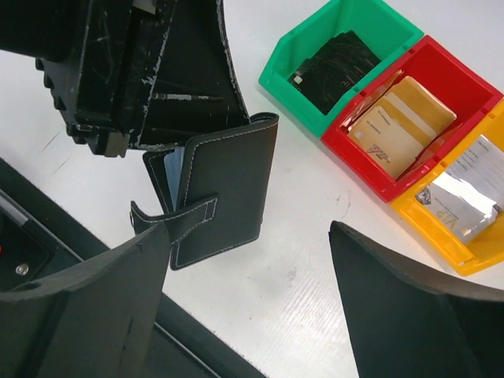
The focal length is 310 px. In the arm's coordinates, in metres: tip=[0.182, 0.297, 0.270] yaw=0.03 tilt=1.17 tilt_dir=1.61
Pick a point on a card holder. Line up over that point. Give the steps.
Card holder: at (216, 218)
Spot straight below the gripper: (258, 263)
Offset right in the picture ~ -0.023 m
Offset up in the picture ~ 0.014 m
Picture right, in the arm's axes = (cos(yaw), sin(yaw)) = (cos(0.03), sin(0.03)) = (1.000, 0.030)
Picture up, in the arm's axes = (-sin(yaw), cos(yaw)) = (-0.030, 1.000)
Move = offset right * picture right + offset up * picture up = -0.023 * (1.000, 0.030) + 0.014 * (-0.030, 1.000) = (-0.023, 0.013) m
Target = tip + move = (0.182, 0.297) + (-0.023, 0.013) = (0.159, 0.310) m
Length of the move = sqrt((-0.023)**2 + 0.013**2) = 0.026 m
Lined up to begin with (within 0.02 m)? 0.026 >= 0.02, so no
